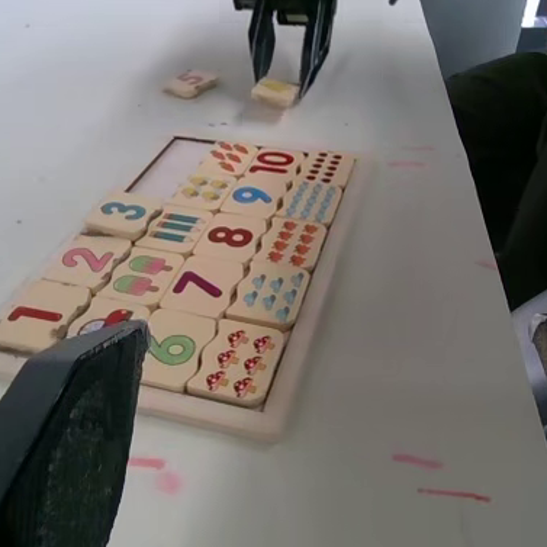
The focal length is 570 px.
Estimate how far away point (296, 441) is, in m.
0.19
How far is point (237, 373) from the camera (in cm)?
20.7
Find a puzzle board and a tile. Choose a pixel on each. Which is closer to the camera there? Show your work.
Puzzle board: pixel (216, 248), depth ≈ 26.2 cm
Tile: pixel (235, 373), depth ≈ 20.7 cm
Depths: 20.7 < 26.2
Closer: tile
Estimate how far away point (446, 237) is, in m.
0.28
